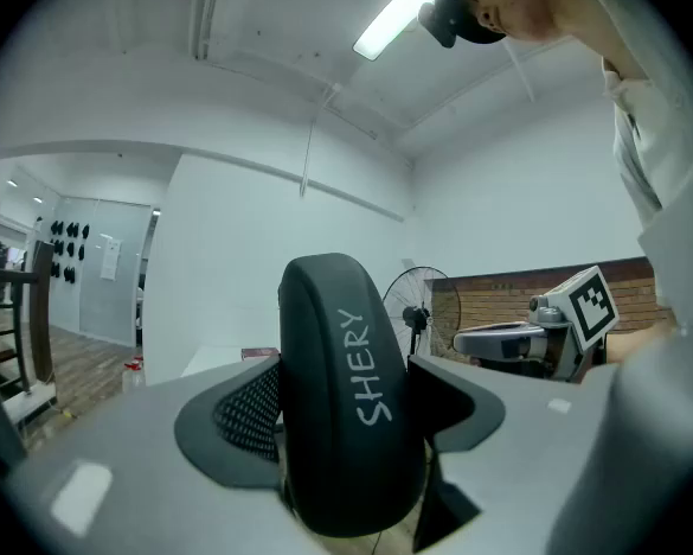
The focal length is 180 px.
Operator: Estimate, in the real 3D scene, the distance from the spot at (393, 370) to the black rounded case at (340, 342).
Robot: roughly 1.5 inches
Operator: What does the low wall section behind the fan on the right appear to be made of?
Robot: It appears to be made of brick.
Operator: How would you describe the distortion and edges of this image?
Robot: The image shows wide-angle fisheye distortion, with darkened corners.
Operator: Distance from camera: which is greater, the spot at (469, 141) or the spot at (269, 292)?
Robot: the spot at (469, 141)
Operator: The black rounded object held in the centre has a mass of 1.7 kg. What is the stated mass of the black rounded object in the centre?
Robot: 1.7 kg
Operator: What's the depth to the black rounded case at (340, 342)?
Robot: roughly 3.8 inches
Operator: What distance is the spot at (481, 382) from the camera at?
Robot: roughly 2.7 inches
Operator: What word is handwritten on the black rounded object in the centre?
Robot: SHERY
